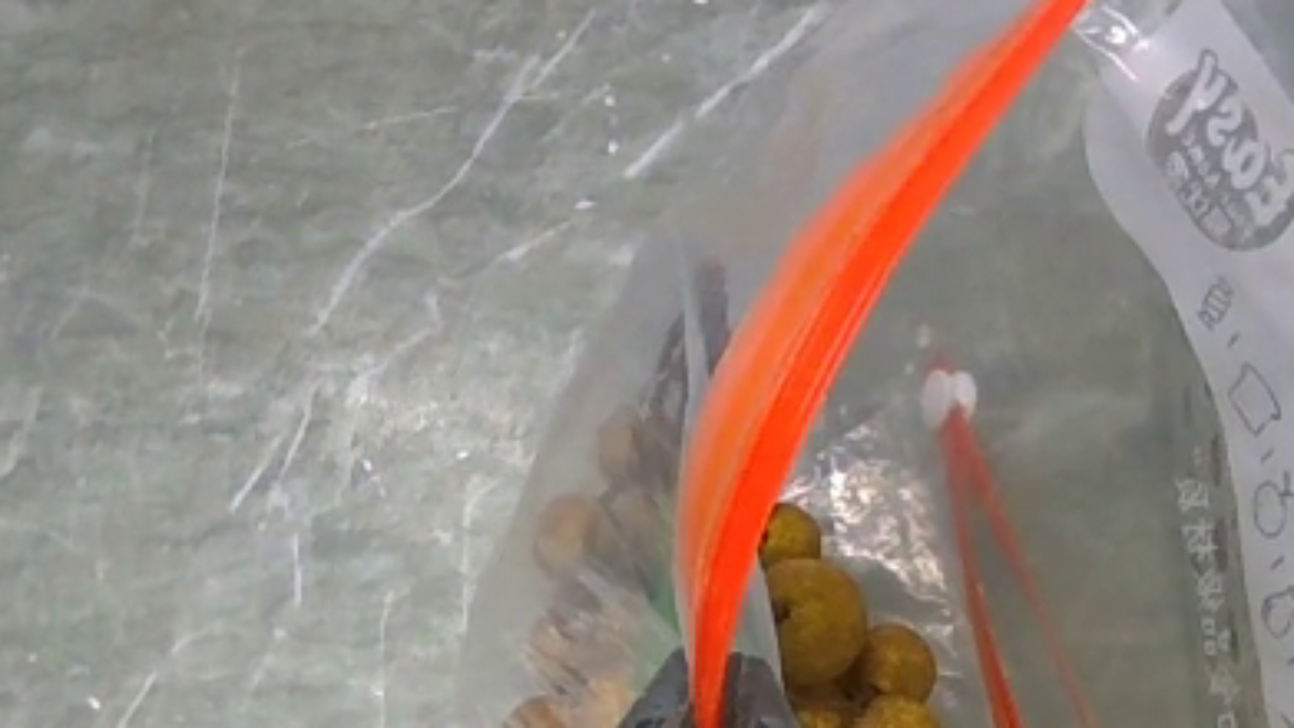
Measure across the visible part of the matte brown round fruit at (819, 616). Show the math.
True span ~ 2.7 cm
Endpoints: (810, 559), (831, 680)
Span in the image = sqrt((831 - 810)**2 + (680 - 559)**2) = 123 px
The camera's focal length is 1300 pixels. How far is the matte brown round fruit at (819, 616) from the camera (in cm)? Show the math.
Depth = focal length * true span / span in the image = 1300 * 2.7 / 123 = 28.5 cm
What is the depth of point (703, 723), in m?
0.12
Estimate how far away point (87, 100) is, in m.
0.39
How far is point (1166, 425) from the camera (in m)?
0.37
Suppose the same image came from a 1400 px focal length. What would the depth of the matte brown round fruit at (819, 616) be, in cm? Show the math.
Depth = focal length * true span / span in the image = 1400 * 2.7 / 123 = 30.7 cm
